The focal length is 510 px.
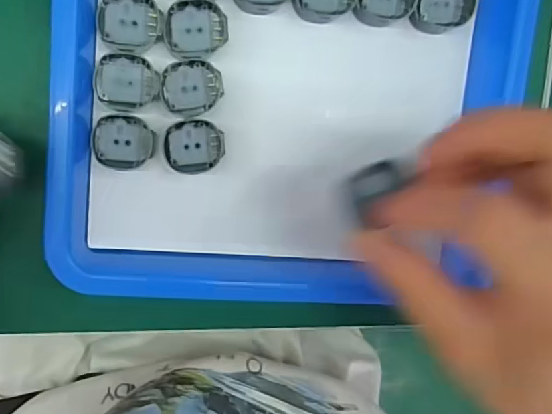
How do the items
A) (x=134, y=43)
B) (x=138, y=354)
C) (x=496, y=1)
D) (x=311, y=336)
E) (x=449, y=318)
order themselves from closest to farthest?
(x=449, y=318)
(x=134, y=43)
(x=496, y=1)
(x=138, y=354)
(x=311, y=336)

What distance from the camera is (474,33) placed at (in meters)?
0.276

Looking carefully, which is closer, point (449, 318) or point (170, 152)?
point (449, 318)

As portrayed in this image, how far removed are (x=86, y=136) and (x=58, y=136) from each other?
19 millimetres

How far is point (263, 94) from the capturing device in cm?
24.7

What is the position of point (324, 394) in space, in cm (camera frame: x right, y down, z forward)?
(2.9, 11.9, 32.5)

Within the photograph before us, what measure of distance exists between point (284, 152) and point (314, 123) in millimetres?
21

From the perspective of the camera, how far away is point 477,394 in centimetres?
19.8

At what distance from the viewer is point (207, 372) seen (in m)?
0.291

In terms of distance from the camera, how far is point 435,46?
270mm

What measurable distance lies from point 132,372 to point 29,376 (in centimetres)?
7.2

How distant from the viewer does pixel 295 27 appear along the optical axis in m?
0.251

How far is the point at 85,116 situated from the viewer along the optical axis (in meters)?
0.225

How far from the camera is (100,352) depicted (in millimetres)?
317

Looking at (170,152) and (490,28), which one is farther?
(490,28)

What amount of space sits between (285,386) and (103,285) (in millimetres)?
144

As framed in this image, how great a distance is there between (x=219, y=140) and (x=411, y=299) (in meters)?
0.110

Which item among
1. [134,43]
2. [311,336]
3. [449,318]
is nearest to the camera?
[449,318]

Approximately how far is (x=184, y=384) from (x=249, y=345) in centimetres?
8.8

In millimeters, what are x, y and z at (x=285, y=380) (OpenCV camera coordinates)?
(4, 107, 315)

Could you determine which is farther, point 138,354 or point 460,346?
point 138,354

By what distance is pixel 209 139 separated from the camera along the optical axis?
0.789 ft

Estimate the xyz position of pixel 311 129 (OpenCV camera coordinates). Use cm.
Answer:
(1.6, -3.7, 25.2)
